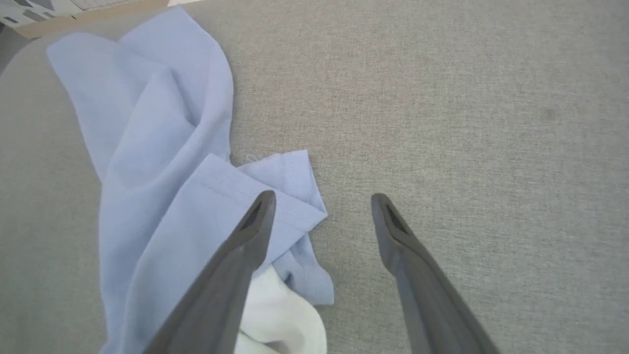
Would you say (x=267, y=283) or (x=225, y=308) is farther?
(x=267, y=283)

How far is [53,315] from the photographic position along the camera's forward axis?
20.1cm

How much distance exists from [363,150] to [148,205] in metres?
0.163

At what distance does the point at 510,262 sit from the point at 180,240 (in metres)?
0.209

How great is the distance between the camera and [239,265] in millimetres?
72

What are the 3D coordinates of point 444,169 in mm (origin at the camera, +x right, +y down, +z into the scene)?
(88, -5, 162)

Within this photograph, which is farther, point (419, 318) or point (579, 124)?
point (579, 124)

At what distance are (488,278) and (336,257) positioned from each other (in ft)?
0.298

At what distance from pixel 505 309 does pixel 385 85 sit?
16.7 centimetres

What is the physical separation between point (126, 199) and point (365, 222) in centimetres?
17.3

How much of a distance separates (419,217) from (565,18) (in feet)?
0.688

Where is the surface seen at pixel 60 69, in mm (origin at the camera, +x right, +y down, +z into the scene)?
(-303, -128, 270)

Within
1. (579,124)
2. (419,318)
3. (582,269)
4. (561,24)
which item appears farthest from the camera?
(561,24)

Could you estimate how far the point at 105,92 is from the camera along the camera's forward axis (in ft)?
0.783

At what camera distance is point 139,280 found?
15.6 centimetres

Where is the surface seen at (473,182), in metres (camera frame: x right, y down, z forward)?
(0.104, 0.004, 0.156)

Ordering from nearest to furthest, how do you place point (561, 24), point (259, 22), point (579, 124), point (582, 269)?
1. point (582, 269)
2. point (579, 124)
3. point (561, 24)
4. point (259, 22)

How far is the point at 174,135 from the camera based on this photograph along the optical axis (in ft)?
0.658

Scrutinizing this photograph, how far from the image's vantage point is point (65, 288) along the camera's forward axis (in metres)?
0.204

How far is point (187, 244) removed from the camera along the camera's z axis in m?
0.163

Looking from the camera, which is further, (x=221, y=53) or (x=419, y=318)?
(x=221, y=53)

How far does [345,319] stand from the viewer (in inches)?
5.89

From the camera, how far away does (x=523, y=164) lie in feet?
0.505
